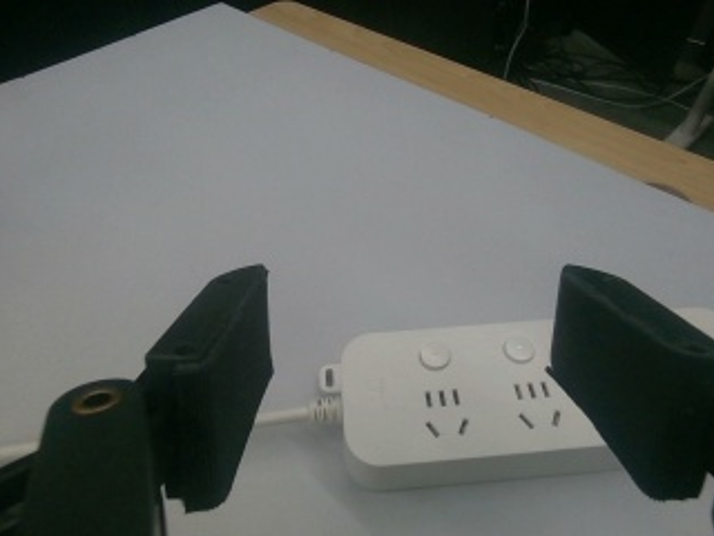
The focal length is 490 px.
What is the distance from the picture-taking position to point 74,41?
0.522 m

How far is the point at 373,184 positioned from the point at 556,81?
1.632 metres

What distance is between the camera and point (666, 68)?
1.583 meters

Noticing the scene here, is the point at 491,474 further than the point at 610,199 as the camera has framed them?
No

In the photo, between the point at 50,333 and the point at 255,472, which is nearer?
the point at 255,472

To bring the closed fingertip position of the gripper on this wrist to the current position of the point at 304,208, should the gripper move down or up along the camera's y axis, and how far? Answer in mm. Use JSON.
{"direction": "up", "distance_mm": 49}

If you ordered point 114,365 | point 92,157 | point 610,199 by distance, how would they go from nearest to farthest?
point 114,365
point 610,199
point 92,157

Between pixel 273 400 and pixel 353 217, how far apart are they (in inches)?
5.74

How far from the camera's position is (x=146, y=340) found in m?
0.279

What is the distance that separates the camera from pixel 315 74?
481 millimetres

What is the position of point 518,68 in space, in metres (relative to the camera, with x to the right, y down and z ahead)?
(0.595, -0.734, 1.774)

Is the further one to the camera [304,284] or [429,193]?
[429,193]

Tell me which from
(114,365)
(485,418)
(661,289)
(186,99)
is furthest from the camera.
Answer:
(186,99)

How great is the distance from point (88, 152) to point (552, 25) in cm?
176.2

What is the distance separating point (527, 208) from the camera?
1.144 ft

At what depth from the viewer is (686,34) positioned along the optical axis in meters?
1.485

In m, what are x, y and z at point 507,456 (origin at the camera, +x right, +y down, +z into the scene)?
(0.064, 0.080, 0.205)

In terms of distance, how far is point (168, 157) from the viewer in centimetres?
39.4

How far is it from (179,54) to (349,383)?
0.442 metres

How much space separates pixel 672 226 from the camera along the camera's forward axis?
335 mm

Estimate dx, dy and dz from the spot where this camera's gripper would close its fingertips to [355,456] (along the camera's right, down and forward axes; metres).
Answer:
(-0.010, 0.073, 0.092)

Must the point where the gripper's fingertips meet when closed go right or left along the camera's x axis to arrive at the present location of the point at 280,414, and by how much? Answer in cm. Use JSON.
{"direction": "left", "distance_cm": 4.5}

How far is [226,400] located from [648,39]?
75.66 inches

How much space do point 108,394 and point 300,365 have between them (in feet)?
0.672

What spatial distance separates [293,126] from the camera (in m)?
0.424

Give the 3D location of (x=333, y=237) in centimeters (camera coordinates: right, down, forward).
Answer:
(-1.6, -2.1, 33.3)

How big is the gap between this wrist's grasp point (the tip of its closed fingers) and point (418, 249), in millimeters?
216
